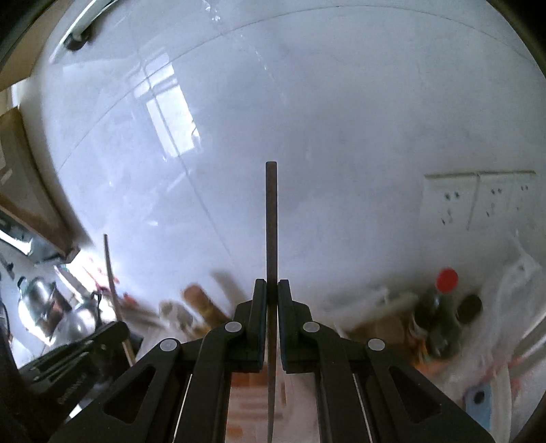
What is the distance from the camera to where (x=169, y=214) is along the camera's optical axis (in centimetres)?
27.2

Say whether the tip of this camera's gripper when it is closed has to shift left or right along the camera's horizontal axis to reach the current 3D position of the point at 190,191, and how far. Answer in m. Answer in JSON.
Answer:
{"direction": "left", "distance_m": 0.102}

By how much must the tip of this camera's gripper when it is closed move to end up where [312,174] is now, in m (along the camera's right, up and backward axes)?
(0.042, 0.096, -0.083)

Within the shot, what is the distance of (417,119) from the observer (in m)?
0.15

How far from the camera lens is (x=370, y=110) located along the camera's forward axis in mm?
160

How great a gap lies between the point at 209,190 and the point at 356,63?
215 mm

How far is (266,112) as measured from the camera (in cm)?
18.1

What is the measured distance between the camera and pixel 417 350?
0.692 ft

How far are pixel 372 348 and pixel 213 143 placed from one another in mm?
223

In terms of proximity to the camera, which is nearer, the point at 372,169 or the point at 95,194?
the point at 372,169

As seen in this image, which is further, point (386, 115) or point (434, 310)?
point (434, 310)

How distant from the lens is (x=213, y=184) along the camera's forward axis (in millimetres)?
237

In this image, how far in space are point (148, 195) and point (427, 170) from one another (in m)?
0.36

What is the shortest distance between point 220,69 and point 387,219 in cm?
24.8

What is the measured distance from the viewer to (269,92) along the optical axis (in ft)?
0.55

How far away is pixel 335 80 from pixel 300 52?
43 mm

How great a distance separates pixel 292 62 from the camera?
0.478 ft

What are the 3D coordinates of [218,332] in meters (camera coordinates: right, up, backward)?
(-0.020, -0.039, -0.072)

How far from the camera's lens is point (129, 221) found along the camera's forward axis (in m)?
0.29

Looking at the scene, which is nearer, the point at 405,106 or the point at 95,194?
the point at 405,106

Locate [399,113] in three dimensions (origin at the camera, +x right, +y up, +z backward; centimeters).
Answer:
(12.6, 11.5, -15.4)

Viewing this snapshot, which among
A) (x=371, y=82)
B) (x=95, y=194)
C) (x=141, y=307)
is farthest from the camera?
(x=141, y=307)

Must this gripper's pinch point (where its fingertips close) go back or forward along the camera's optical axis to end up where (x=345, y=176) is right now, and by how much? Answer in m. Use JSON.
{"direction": "forward", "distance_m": 0.077}

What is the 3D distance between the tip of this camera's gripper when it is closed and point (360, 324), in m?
0.21

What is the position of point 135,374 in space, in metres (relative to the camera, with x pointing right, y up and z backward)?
(-0.045, -0.047, -0.046)

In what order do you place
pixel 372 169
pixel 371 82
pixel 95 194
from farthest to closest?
pixel 95 194
pixel 372 169
pixel 371 82

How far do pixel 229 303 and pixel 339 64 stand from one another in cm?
37.5
